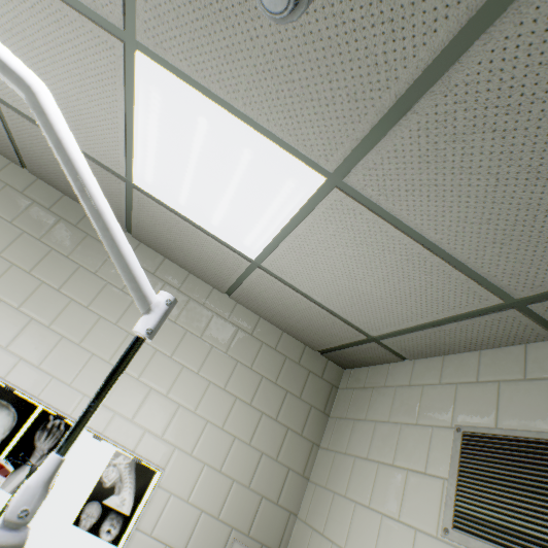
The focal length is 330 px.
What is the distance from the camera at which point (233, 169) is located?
159 centimetres

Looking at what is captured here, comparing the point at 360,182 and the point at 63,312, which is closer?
the point at 360,182

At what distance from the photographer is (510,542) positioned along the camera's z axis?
1387 mm

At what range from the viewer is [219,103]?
132 centimetres

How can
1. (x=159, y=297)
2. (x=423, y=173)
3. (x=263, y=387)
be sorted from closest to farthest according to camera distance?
(x=159, y=297), (x=423, y=173), (x=263, y=387)

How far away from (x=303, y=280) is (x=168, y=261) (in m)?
1.32

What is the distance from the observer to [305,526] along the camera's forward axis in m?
2.47

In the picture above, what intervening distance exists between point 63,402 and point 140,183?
1.59 m

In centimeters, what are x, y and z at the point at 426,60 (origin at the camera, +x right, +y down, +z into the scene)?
(43, -60, 91)

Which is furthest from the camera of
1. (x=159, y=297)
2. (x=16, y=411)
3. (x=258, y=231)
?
(x=16, y=411)

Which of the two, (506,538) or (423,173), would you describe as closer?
(423,173)

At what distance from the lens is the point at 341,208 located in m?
1.51

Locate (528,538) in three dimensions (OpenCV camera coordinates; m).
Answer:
(0.94, 0.97, 1.34)

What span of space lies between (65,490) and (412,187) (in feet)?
8.43

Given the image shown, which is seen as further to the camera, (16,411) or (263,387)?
(263,387)

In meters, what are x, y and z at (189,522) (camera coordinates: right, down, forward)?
(-0.59, 1.68, 2.33)

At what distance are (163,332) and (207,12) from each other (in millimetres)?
2206

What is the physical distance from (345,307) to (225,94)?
150 cm

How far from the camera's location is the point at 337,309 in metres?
2.30

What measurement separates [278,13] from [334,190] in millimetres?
710

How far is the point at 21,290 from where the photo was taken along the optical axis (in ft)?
7.71

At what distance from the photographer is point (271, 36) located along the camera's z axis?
1015 millimetres

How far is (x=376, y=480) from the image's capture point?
2.14 meters
